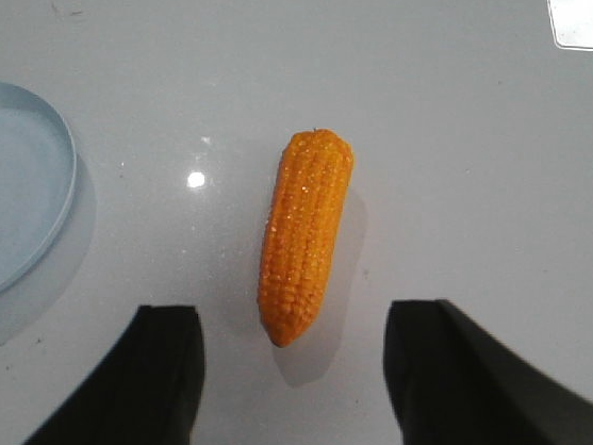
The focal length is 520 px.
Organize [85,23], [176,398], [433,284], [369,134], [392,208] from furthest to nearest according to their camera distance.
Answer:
1. [85,23]
2. [369,134]
3. [392,208]
4. [433,284]
5. [176,398]

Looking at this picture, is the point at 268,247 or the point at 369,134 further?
the point at 369,134

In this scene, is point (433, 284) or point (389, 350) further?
point (433, 284)

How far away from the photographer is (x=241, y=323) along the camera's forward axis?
12.44 inches

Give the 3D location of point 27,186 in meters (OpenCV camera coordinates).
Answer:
(-0.186, -0.025, 0.359)

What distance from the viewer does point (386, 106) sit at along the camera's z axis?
0.386 metres

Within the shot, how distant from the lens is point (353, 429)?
290mm

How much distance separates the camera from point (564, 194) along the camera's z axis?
1.153ft

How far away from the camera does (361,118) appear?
1.253 feet

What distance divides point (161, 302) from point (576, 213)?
26.9 centimetres

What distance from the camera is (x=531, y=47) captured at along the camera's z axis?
410 millimetres

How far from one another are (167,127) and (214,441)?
0.215 metres

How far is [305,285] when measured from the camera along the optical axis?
0.946ft

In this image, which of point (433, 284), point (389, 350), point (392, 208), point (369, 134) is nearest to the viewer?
point (389, 350)

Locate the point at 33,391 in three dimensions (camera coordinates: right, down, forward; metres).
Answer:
(-0.149, 0.095, 0.299)

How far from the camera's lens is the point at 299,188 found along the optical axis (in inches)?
12.18

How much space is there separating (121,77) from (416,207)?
0.245 meters

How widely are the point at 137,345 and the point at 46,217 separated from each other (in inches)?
11.36

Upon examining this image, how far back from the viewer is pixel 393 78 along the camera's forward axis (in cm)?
39.8

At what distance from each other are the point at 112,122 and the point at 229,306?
0.169m

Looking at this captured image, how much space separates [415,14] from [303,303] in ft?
0.899

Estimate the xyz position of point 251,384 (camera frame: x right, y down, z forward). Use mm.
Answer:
(-25, 91, 300)

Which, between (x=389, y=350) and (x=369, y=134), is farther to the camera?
(x=369, y=134)
